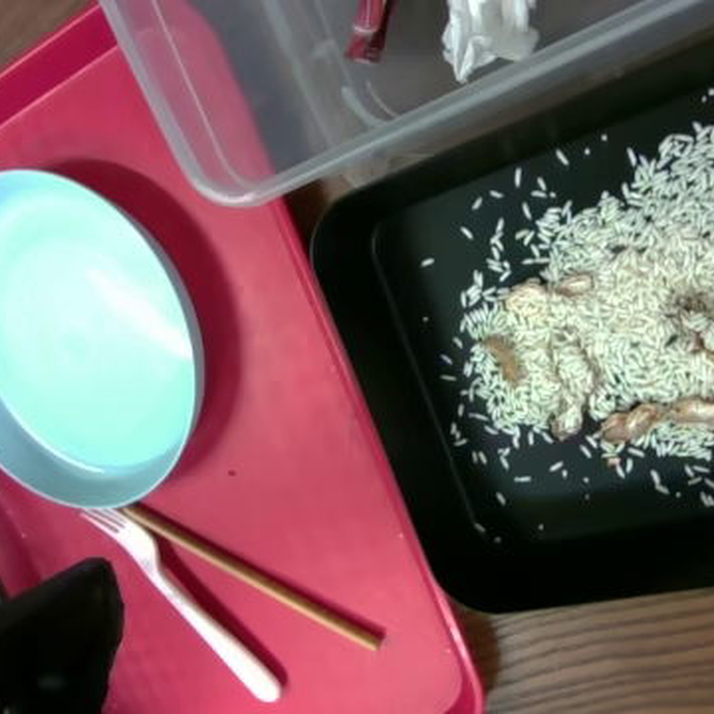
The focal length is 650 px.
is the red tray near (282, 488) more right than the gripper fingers no
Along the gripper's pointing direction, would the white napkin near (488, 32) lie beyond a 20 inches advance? no
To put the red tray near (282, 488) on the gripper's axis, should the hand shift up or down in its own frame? down
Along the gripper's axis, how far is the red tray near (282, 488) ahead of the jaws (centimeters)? 20.8 centimeters
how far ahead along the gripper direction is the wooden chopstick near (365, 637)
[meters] 0.179 meters
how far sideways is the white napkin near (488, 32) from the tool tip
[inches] right: 0.8 inches
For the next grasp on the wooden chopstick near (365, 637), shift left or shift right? left
